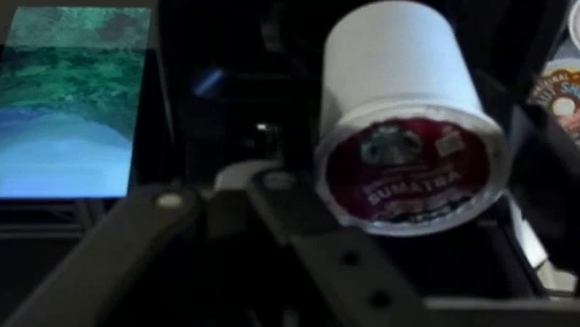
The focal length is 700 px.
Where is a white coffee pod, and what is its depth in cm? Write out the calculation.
Position in the image: (397, 56)
Opposite edges: (410, 1), (410, 235)
Apparent span = 235 - 1 = 234 px
Real span: about 5.8 cm
Depth = focal length * real span / apparent span = 700 * 5.8 / 234 = 17.4 cm
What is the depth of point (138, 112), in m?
0.258
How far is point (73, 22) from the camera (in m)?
0.286
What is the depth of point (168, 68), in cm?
21.5
